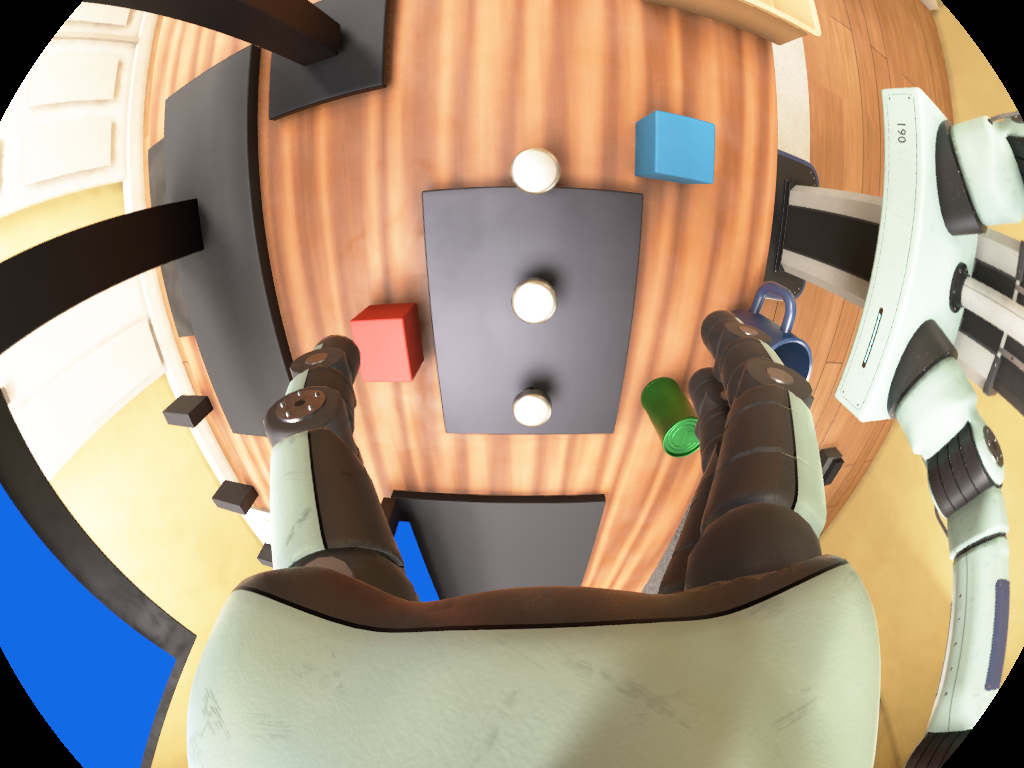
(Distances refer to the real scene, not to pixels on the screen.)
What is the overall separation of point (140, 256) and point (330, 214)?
0.649 ft

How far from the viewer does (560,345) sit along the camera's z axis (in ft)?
1.010

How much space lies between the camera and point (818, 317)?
3.761ft

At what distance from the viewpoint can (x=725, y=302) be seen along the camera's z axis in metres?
0.294

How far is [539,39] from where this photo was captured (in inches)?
7.20

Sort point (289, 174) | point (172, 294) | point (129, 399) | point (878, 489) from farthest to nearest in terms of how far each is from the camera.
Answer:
point (878, 489)
point (129, 399)
point (172, 294)
point (289, 174)

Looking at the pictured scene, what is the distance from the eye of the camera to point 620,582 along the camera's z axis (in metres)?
0.556

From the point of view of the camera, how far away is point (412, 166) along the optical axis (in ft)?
0.798

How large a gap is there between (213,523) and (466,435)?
8.108 ft

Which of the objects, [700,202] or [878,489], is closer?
[700,202]

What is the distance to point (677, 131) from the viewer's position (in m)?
0.181

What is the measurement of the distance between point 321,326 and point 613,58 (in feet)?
1.225

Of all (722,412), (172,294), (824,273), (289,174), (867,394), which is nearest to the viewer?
(722,412)

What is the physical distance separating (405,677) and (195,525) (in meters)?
2.602

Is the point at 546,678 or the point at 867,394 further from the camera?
the point at 867,394

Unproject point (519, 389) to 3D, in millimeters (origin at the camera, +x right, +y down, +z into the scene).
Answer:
(7, 5, 332)

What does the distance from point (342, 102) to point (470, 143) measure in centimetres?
12.9

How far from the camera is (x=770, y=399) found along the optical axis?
0.225 ft

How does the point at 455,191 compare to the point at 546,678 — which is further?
the point at 455,191

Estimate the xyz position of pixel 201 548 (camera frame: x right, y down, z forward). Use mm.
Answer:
(-2020, 1070, 1427)

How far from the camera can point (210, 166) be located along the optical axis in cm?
20.6

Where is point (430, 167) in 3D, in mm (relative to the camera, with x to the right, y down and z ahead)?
(-68, -180, 244)

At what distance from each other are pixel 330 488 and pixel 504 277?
0.795 ft
